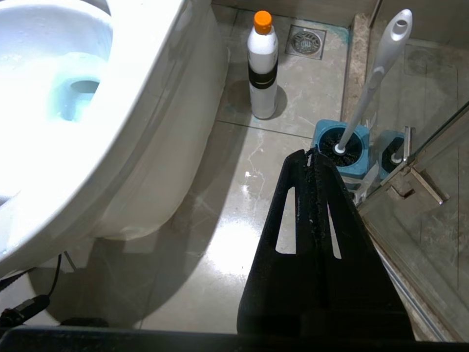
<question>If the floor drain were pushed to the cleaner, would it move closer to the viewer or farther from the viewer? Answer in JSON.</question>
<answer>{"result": "closer"}</answer>
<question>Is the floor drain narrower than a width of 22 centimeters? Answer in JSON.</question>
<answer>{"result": true}</answer>
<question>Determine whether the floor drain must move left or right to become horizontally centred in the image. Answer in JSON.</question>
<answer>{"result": "left"}</answer>
